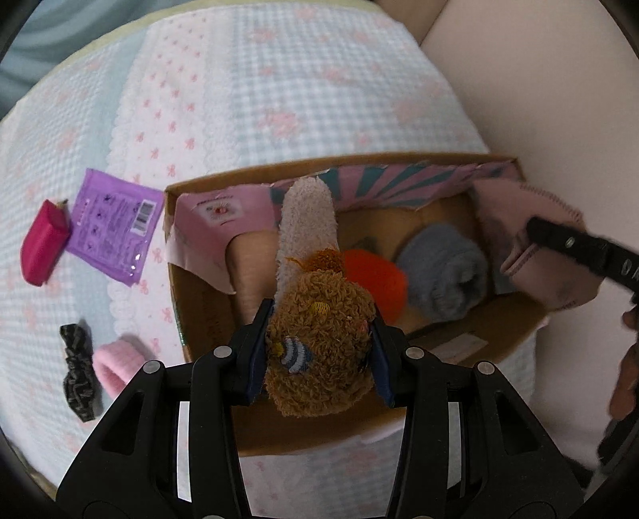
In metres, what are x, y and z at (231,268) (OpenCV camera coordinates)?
(-0.083, 0.017, 0.221)

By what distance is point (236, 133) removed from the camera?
26.2 cm

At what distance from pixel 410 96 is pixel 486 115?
23.9cm

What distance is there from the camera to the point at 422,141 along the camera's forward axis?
308mm

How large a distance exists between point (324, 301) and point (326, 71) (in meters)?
0.367

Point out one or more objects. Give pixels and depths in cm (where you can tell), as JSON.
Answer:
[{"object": "red block", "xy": [41, 247]}, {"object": "grey roll", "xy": [443, 271]}, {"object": "orange ball", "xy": [375, 280]}, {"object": "bed", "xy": [280, 100], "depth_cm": 28.2}, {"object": "pink band", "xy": [115, 363]}, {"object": "purple packet", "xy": [111, 227], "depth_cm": 21.2}]

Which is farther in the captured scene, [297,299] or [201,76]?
[201,76]

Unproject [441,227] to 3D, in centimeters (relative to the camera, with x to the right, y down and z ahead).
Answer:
(12.6, -2.4, 23.1)

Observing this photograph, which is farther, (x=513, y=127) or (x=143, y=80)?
(x=513, y=127)

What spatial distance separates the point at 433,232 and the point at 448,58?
0.556 metres

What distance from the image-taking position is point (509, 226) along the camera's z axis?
190mm

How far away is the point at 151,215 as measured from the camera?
0.225 metres

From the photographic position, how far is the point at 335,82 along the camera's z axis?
0.307 meters

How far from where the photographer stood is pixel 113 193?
21.9 centimetres

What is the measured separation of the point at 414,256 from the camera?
0.225 m

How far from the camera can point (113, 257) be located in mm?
206

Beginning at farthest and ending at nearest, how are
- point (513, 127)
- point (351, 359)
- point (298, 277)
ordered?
point (513, 127) > point (298, 277) > point (351, 359)

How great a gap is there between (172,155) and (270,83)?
6.65 inches
